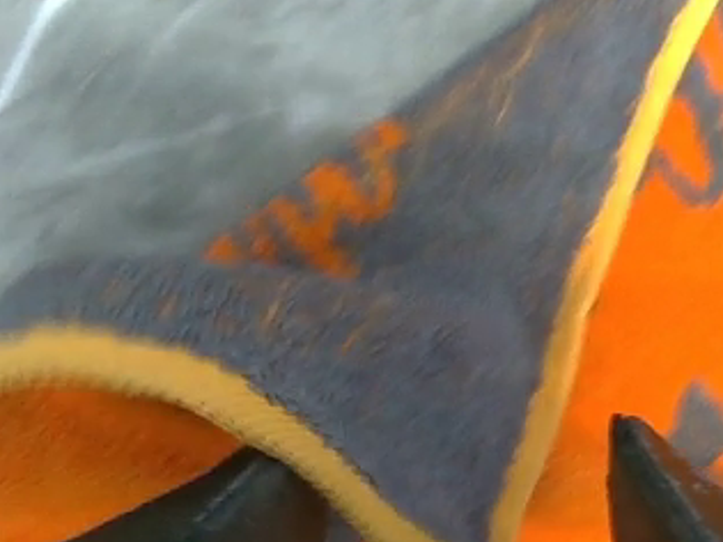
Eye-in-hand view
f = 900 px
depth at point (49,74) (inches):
5.9
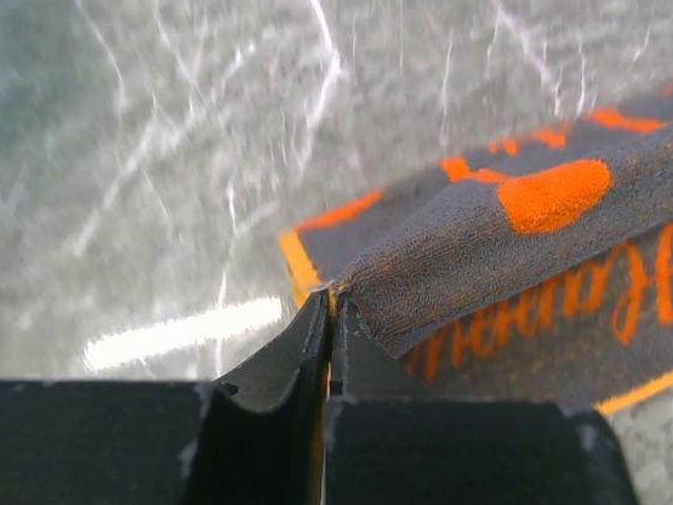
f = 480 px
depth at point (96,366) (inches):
9.5
